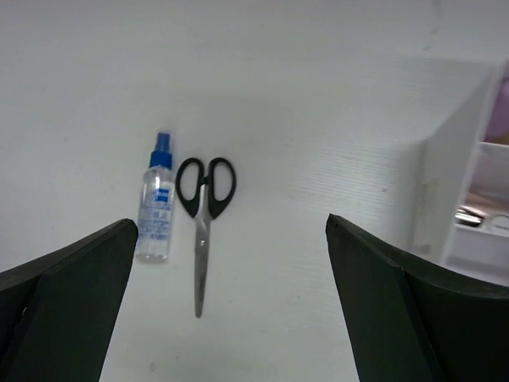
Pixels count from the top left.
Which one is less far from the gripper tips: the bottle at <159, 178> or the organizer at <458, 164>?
The organizer.
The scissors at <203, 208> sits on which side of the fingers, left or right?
Left.
